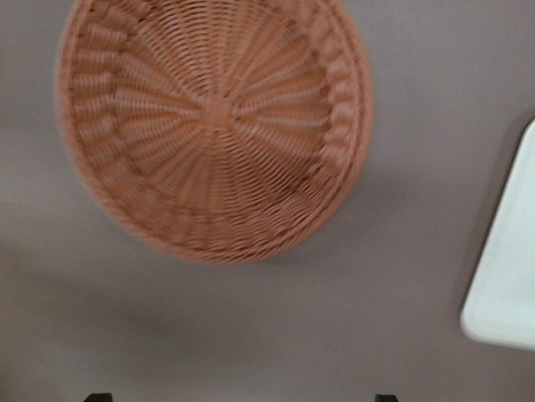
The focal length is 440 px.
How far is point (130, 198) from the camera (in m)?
0.463
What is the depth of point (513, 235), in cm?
48.2
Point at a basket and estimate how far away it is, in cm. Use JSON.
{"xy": [215, 117], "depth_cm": 44.8}
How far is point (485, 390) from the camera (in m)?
0.562
